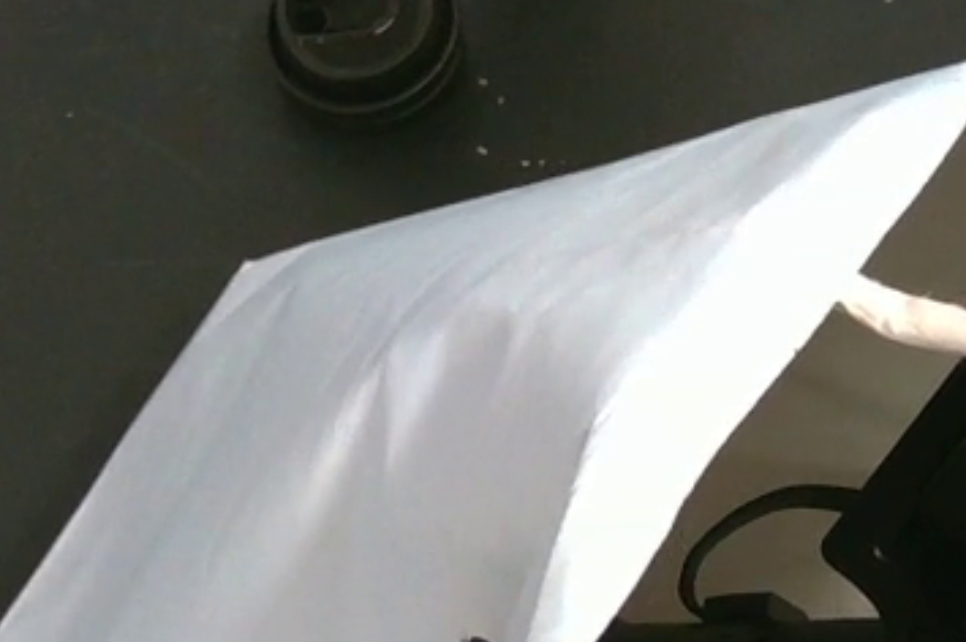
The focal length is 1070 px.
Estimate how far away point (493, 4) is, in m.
0.52
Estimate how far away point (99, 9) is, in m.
0.54
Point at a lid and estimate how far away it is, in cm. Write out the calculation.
Position in the image: (363, 28)
Opposite edges: (275, 64), (453, 5)
Span in pixels = sqrt((453 - 275)^2 + (64 - 5)^2) = 188 px
True span ≈ 8.2 cm
Depth = focal length * true span / span in pixels = 1070 * 8.2 / 188 = 46.7 cm
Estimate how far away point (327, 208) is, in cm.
46.7
